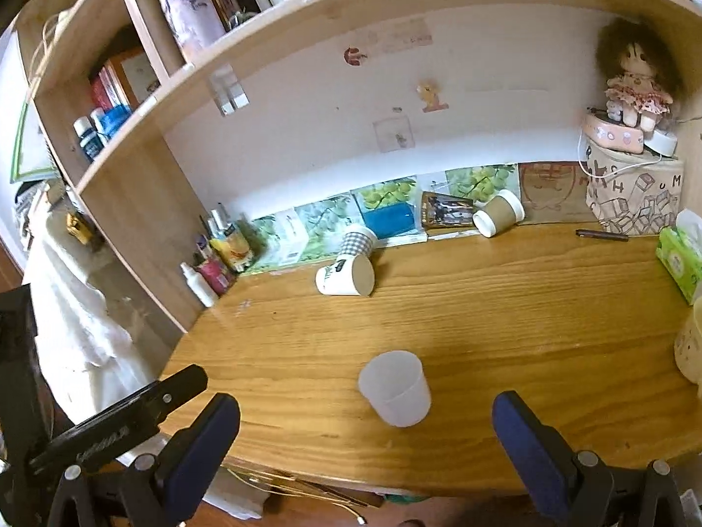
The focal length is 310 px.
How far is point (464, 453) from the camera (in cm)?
30.0
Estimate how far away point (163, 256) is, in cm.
60.2
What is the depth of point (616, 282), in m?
0.367
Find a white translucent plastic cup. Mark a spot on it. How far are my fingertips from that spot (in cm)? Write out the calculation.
Where the fingertips would meet: pixel (369, 389), depth ≈ 12.9 cm
White translucent plastic cup: pixel (393, 385), depth ≈ 31.3 cm
Ahead = object depth − fingertip depth = 31.3 − 12.9 = 18.4 cm
Right of the fingertips ≈ 2.7 cm
Down from the fingertips ≈ 4.7 cm
Total distance = √(ahead² + right² + down²) = √(18.4² + 2.7² + 4.7²) = 19.2 cm
